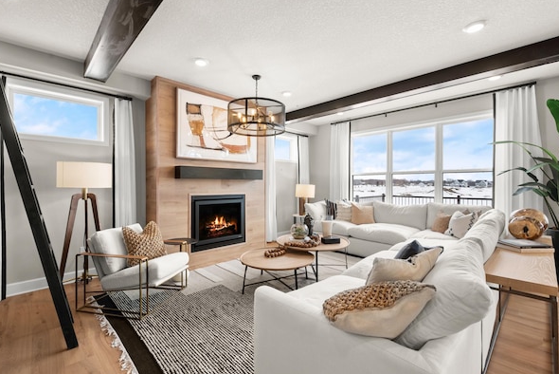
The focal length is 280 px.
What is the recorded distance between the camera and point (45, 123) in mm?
3144

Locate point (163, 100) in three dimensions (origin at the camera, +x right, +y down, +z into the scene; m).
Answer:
(-1.54, -1.15, 3.63)

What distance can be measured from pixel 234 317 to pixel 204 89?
3.15 metres

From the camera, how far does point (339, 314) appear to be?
3.71 feet

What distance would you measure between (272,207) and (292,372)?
163 inches

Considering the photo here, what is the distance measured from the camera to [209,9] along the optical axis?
223cm

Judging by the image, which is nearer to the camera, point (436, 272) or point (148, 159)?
point (436, 272)

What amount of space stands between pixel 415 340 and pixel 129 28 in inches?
108

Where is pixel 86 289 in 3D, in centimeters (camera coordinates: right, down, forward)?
(-215, 115, 302)

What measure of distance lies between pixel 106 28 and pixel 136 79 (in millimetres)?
1457

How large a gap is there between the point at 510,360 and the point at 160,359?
7.53 ft

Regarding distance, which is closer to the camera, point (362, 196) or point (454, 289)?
point (454, 289)

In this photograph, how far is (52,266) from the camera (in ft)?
6.22

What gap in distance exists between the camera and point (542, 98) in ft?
12.5

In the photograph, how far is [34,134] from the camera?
3.03m

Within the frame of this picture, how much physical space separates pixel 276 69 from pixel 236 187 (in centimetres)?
191

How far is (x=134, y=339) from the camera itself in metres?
2.03

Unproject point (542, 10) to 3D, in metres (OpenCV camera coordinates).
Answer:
(2.13, -1.43, 2.30)

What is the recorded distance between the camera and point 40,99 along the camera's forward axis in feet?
10.3

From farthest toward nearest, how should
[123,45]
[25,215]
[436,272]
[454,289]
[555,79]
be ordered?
1. [555,79]
2. [25,215]
3. [123,45]
4. [436,272]
5. [454,289]

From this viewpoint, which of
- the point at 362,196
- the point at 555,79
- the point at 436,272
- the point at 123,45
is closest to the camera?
the point at 436,272

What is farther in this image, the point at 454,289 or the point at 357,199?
the point at 357,199

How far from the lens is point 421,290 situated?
1.07 meters
